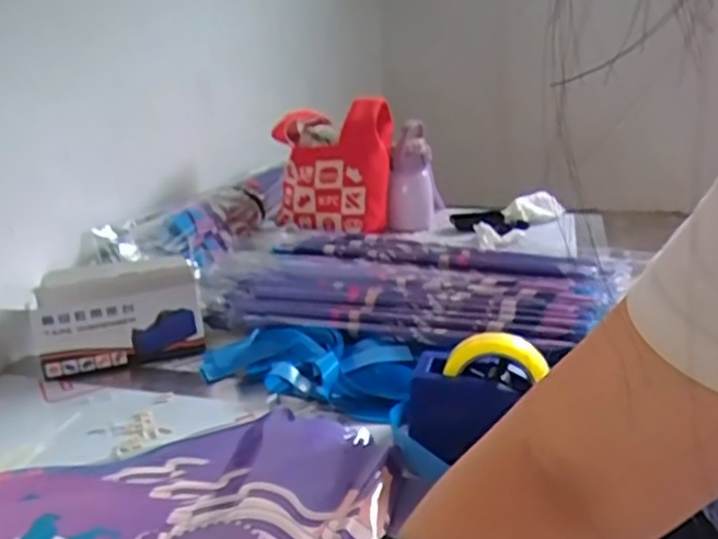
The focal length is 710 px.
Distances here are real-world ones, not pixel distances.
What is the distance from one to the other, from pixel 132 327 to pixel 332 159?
63.1 cm

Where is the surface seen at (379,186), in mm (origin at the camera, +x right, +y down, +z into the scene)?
(43, -177, 1512)

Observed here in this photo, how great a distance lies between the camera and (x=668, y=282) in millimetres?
288

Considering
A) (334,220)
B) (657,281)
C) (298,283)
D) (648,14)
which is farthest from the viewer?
(648,14)

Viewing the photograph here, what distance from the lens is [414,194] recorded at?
62.14 inches

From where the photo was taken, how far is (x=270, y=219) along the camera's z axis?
1.598 meters

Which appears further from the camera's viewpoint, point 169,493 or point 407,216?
point 407,216

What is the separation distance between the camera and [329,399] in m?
0.870

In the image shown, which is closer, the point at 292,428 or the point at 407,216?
the point at 292,428

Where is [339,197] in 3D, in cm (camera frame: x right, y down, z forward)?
(-4.0, -15.1, 149.2)

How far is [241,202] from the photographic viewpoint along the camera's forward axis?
1.465 m

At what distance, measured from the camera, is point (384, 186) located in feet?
5.000

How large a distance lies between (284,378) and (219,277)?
29.7cm

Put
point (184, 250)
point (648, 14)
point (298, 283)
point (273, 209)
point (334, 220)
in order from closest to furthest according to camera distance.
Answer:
1. point (298, 283)
2. point (184, 250)
3. point (334, 220)
4. point (273, 209)
5. point (648, 14)

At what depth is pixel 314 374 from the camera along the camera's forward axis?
2.961 ft

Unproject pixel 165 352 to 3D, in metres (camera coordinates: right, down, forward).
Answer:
(-0.269, 0.115, 0.984)

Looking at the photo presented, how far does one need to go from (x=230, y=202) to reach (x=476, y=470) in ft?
4.125

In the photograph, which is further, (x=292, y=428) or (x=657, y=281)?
(x=292, y=428)

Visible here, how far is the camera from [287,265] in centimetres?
113.9

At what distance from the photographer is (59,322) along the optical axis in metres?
0.923

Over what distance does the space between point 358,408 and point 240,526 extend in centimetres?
24.5

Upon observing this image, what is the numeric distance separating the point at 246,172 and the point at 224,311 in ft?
2.961

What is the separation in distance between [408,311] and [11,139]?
0.572 m
